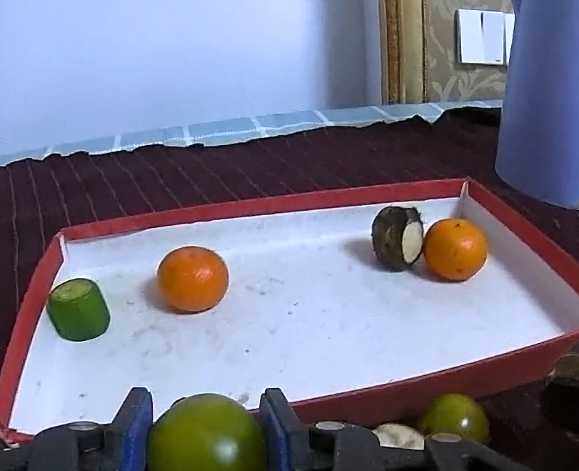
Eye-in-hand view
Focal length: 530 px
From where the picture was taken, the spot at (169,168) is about 53.8 centimetres away.
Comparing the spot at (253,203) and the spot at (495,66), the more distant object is the spot at (495,66).
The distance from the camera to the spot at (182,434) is 11.7 centimetres.
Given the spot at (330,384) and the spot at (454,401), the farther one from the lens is the spot at (330,384).
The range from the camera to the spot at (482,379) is 23.5 centimetres.
